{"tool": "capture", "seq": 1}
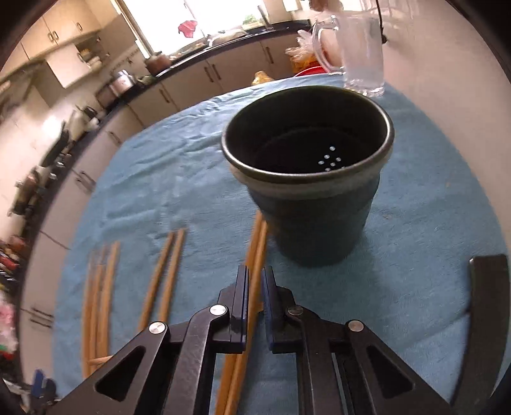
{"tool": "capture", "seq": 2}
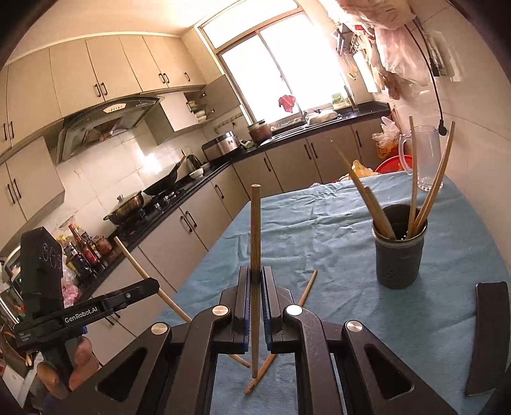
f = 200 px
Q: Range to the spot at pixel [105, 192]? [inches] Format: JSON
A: {"estimate_in": 48.5}
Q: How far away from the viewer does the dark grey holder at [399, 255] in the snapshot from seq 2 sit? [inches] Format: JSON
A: {"estimate_in": 7.5}
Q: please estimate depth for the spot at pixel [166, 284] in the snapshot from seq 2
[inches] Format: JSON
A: {"estimate_in": 41.1}
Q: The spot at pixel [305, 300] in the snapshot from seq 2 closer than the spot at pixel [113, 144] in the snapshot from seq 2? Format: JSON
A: {"estimate": true}
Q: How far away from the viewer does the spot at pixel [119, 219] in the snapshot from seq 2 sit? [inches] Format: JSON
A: {"estimate_in": 42.2}
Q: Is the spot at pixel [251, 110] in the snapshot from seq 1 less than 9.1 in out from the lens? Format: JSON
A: {"estimate": true}
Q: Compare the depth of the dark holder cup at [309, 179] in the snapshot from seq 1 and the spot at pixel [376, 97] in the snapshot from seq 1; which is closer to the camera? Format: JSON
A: {"estimate": "dark holder cup at [309, 179] in the snapshot from seq 1"}
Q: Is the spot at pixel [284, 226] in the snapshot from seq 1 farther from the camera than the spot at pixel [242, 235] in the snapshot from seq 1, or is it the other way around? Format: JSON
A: {"estimate": "spot at pixel [242, 235] in the snapshot from seq 1"}
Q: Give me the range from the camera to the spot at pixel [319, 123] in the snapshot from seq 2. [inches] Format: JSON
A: {"estimate_in": 53.3}
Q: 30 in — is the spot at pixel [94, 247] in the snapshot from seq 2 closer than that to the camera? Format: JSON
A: {"estimate": false}
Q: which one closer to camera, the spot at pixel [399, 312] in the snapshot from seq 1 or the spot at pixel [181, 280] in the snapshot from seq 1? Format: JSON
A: {"estimate": "spot at pixel [399, 312] in the snapshot from seq 1"}
